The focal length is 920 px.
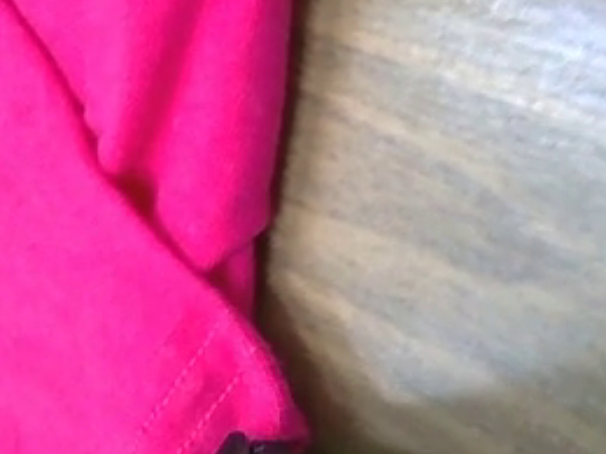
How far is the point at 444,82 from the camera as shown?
0.124 m

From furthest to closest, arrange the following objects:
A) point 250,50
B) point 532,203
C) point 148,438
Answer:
point 148,438
point 250,50
point 532,203

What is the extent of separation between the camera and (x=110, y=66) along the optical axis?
0.151 metres

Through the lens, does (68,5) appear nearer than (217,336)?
No

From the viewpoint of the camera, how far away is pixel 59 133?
174 millimetres

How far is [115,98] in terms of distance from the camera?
5.94 inches

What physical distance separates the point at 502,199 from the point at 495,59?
1.8cm

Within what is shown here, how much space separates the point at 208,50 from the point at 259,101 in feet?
0.036

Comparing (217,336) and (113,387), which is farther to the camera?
(113,387)

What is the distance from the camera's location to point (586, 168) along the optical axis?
0.363 ft

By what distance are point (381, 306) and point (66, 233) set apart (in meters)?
0.071

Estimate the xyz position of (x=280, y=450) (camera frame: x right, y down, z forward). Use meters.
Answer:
(-0.003, 0.033, 0.132)

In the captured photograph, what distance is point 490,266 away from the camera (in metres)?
0.121

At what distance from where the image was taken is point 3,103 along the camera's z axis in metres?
0.188

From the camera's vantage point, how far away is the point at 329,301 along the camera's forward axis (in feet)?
0.463

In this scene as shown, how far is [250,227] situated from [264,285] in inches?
0.44

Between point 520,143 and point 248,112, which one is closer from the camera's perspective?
point 520,143

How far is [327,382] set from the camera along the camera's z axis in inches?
5.62

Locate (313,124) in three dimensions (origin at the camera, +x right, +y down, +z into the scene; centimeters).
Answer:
(0.2, -1.5, 14.2)

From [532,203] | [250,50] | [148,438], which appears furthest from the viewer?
[148,438]

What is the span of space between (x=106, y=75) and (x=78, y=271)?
4.0 cm

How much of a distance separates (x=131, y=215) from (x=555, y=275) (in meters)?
0.077

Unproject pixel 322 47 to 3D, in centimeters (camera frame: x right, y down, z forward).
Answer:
(0.3, -2.6, 14.0)
